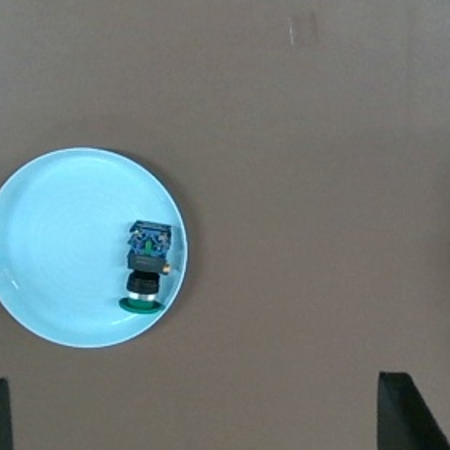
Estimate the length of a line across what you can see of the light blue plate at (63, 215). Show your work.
True size ~ 18.2 cm
Edges: (84, 149), (84, 346)
Size in pixels = 346 - 149 = 197 px
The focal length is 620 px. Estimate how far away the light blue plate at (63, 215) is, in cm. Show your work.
Distance from the camera = focal length * true size / size in pixels = 620 * 18.2 / 197 = 57.3 cm
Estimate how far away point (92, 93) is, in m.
0.561
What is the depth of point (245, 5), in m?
0.551
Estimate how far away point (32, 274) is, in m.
0.577
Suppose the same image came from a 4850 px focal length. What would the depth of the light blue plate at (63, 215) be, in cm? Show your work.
Distance from the camera = focal length * true size / size in pixels = 4850 * 18.2 / 197 = 448.1 cm
